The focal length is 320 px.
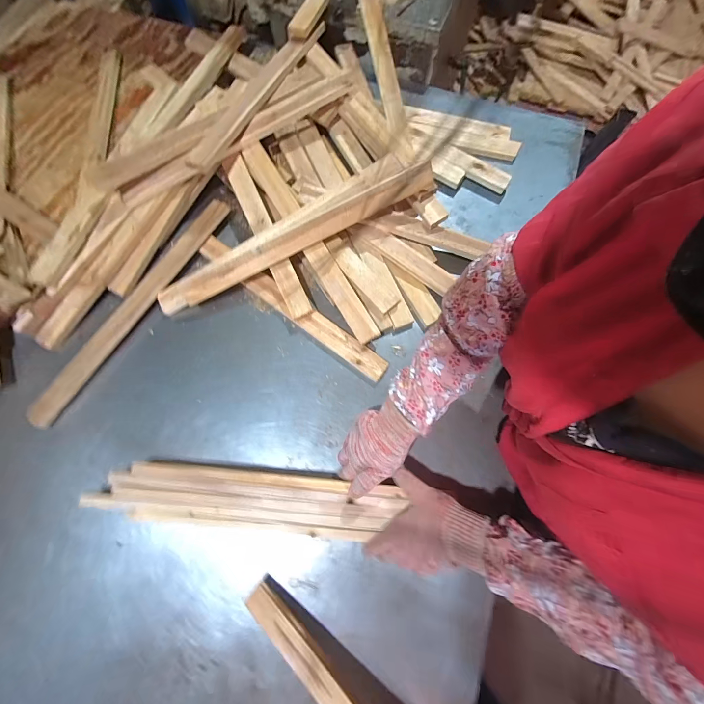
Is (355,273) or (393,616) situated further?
(355,273)

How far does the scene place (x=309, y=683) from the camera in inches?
15.94

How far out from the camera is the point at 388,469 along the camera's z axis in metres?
0.43

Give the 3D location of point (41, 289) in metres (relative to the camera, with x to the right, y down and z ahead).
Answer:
(-0.530, -0.107, 0.541)

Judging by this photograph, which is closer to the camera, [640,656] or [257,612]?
[640,656]

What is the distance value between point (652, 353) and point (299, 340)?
480 millimetres

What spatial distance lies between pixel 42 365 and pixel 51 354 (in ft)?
0.07

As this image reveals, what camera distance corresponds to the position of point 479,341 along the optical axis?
38.2 cm

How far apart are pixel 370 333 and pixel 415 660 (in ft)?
1.57

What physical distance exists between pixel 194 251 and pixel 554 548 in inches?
28.31

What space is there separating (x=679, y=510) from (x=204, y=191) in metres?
0.80

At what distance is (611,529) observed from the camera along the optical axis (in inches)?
8.25

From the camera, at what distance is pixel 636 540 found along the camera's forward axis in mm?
194

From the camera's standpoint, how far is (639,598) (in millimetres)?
197

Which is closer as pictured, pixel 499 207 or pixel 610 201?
pixel 610 201

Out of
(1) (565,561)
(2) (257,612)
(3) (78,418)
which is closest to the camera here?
(1) (565,561)

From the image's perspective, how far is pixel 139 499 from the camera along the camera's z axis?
0.46 metres

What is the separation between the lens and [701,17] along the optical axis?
157.4 cm

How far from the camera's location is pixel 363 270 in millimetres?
584

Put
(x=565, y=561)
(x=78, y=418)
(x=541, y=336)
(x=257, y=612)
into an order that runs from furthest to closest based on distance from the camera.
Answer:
1. (x=78, y=418)
2. (x=257, y=612)
3. (x=565, y=561)
4. (x=541, y=336)

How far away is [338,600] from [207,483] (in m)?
0.26

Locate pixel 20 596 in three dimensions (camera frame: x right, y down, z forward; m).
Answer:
(-0.471, 0.347, 0.451)

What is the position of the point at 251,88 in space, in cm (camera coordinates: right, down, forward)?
(-20.0, -52.4, 63.0)
